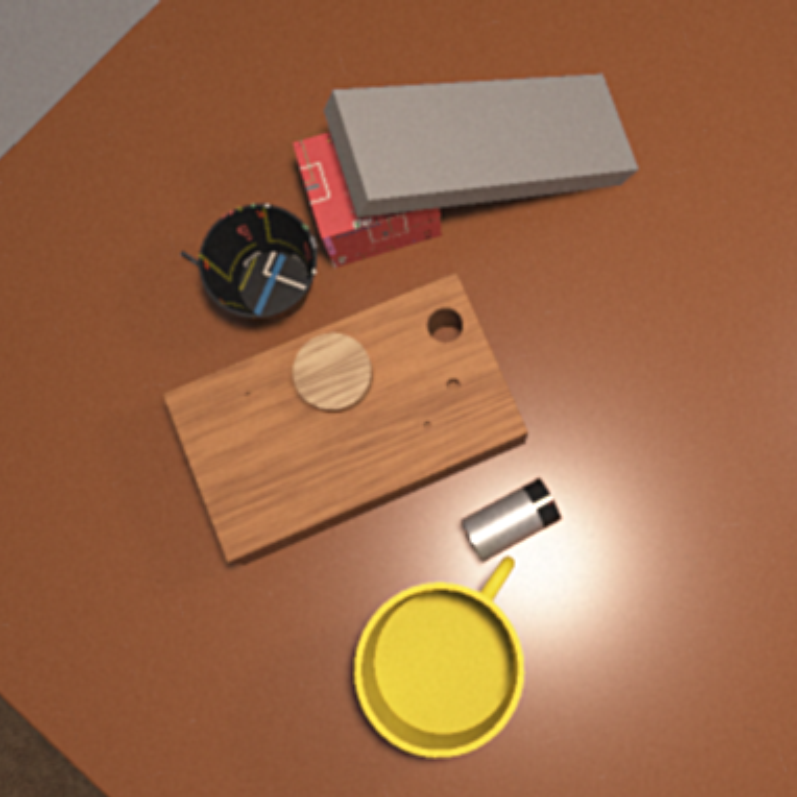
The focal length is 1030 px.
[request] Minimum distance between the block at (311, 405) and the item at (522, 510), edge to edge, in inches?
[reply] 1.0 inches
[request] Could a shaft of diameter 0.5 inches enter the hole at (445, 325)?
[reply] yes
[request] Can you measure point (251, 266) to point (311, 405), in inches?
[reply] 5.2 inches
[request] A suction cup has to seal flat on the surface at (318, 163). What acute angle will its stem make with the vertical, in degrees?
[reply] 0 degrees
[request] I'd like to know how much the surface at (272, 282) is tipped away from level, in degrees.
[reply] 0 degrees
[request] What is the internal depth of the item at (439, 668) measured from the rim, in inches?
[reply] 3.0 inches
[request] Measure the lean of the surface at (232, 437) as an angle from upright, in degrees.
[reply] 90 degrees
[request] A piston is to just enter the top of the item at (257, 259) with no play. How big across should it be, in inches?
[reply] 3.0 inches
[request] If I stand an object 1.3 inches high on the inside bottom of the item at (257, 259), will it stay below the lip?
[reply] yes
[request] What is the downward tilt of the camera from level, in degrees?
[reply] 78 degrees
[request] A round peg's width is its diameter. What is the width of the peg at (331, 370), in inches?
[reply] 2.0 inches
